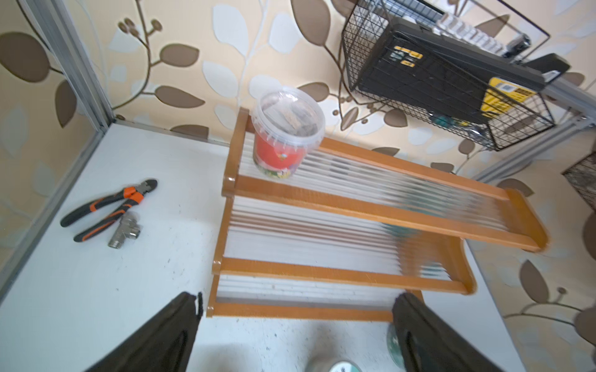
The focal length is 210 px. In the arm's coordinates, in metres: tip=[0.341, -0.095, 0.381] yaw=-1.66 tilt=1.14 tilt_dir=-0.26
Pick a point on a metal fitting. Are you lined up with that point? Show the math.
Metal fitting: at (126, 229)
Where the gripper would land if it went straight down: (226, 338)
Error right in the picture ≈ -0.215 m
Error up in the picture ≈ 0.153 m
Picture right, in the arm's axes = (cos(yaw), sin(yaw)) = (cos(-1.66), sin(-1.66)) = (-0.089, -0.996)
Picture up, in the arm's axes = (-sin(yaw), cos(yaw)) = (0.996, -0.089)
Move = error right * picture right + error up * picture up = -0.215 * (-0.089, -0.996) + 0.153 * (0.996, -0.089) = (0.172, 0.201) m
Target = tip + move = (0.341, -0.095) + (0.172, 0.201) = (0.513, 0.106) m
Distance to move = sqrt(0.172^2 + 0.201^2) = 0.265 m
Lined up (within 0.02 m)? 0.265 >= 0.02, so no
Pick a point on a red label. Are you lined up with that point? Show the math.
Red label: at (277, 153)
Where the gripper would land if it went straight down: (226, 338)
Error right in the picture ≈ -0.007 m, after correcting for the viewing angle (in raw pixels, the point is right of the landing spot)
Error up in the picture ≈ 0.121 m
Picture right, in the arm's axes = (cos(yaw), sin(yaw)) = (cos(-1.66), sin(-1.66)) = (-0.089, -0.996)
Picture up, in the arm's axes = (-sin(yaw), cos(yaw)) = (0.996, -0.089)
Move = error right * picture right + error up * picture up = -0.007 * (-0.089, -0.996) + 0.121 * (0.996, -0.089) = (0.121, -0.004) m
Target = tip + move = (0.341, -0.095) + (0.121, -0.004) = (0.462, -0.099) m
Distance to move = sqrt(0.121^2 + (-0.004)^2) = 0.121 m
Lined up (within 0.02 m)? 0.121 >= 0.02, so no
